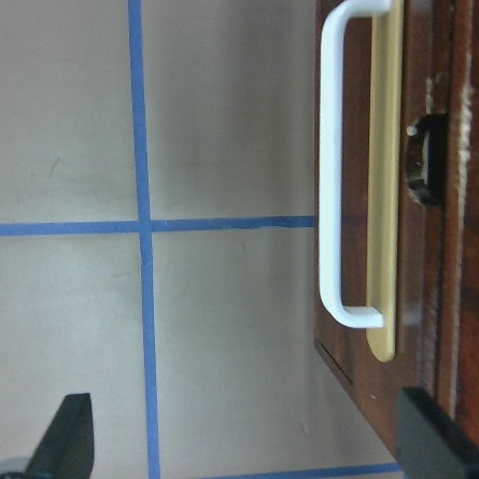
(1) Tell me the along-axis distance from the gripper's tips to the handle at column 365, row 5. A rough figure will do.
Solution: 10cm forward.
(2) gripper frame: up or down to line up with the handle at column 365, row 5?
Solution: It's up.
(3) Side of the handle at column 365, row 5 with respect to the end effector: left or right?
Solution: Should be right.
